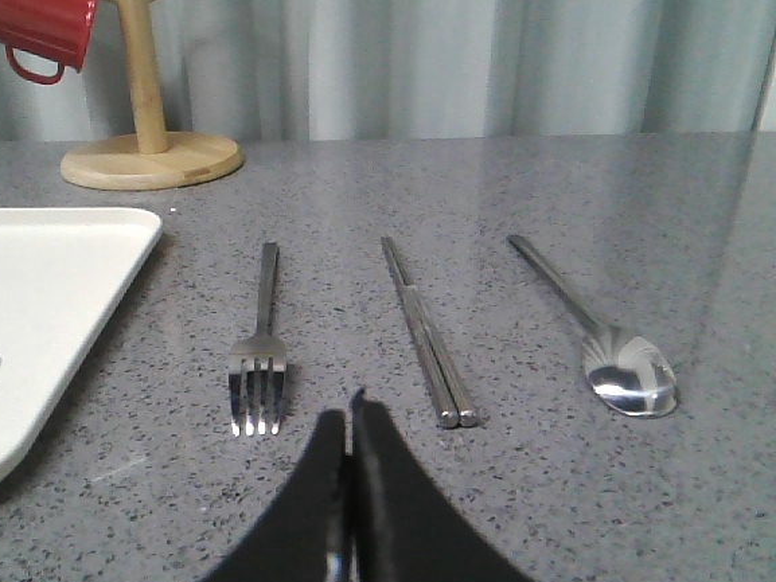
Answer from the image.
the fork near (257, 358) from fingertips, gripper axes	Left: 0.039 m, then down: 0.057 m, then forward: 0.145 m
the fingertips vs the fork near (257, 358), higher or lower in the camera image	Lower
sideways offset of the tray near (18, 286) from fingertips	Left: 0.181 m
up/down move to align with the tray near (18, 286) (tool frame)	Down: 0.063 m
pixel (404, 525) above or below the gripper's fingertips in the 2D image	Below
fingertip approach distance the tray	0.239 m
